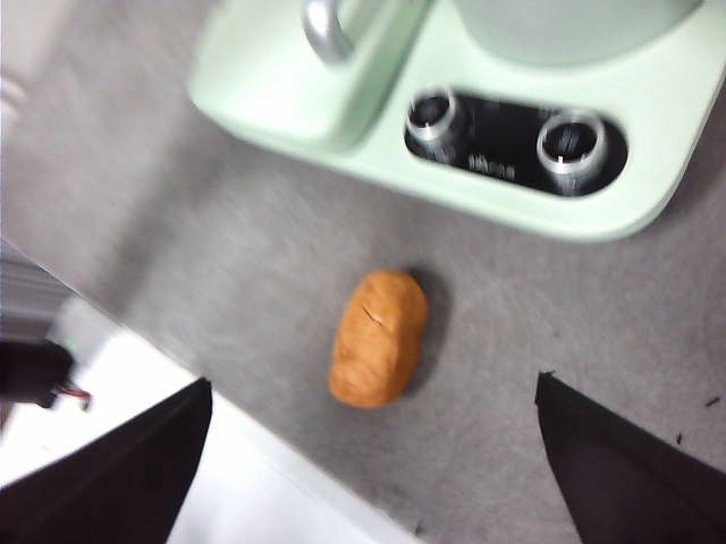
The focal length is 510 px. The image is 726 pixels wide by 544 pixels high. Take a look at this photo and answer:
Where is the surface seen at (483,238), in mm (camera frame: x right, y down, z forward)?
(76, -22, 348)

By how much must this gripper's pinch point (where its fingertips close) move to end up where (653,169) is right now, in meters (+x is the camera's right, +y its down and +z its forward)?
(0.139, -0.080, 0.132)

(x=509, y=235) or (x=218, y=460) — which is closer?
(x=509, y=235)

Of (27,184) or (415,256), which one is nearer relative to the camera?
(415,256)

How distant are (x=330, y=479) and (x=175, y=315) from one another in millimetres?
216

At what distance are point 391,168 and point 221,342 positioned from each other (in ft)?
0.720

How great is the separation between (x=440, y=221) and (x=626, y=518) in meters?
0.291

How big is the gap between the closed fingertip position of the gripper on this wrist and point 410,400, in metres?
0.233

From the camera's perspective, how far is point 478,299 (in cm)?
34.0

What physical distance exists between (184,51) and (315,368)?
392 mm

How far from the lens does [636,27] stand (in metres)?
0.254

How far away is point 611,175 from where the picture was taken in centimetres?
26.3

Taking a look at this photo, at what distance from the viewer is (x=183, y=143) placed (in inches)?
20.64

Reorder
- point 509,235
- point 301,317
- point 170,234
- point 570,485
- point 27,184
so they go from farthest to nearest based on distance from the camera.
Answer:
point 27,184
point 170,234
point 301,317
point 509,235
point 570,485

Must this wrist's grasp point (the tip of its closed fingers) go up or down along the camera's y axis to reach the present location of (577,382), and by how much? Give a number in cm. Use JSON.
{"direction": "down", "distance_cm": 3.6}

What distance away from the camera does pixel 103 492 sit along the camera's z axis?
0.269 feet

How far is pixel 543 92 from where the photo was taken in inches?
11.47

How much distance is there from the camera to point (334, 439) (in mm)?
367

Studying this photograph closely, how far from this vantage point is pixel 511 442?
1.018ft

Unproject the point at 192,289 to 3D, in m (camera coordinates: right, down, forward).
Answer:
(-0.165, 0.018, 0.470)

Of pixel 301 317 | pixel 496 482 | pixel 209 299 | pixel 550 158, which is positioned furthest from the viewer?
pixel 209 299

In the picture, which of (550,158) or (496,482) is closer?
(550,158)

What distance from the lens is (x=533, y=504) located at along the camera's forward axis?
0.973ft

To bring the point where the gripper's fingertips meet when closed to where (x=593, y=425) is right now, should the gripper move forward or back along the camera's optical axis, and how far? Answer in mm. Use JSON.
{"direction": "back", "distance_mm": 28}

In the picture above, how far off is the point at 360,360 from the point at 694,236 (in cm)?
20.5

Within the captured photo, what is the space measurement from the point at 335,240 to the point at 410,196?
70 millimetres

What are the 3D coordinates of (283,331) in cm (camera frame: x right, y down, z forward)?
(-7.2, 4.9, 41.1)
